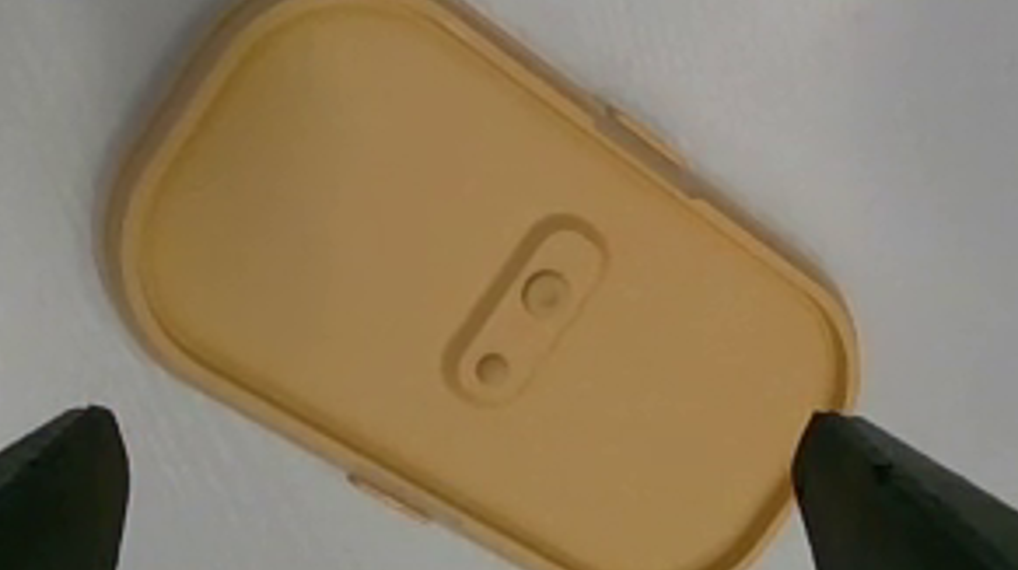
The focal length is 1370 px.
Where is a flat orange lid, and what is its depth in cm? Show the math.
Pixel: (477, 281)
Endpoints: (361, 484), (595, 99)
Span in the image = sqrt((595 - 361)**2 + (484 - 99)**2) = 451 px
True span ~ 10.2 cm
Depth = focal length * true span / span in the image = 1370 * 10.2 / 451 = 31.0 cm
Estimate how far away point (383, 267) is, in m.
0.30
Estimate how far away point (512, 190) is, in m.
0.30
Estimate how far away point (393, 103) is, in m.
0.29
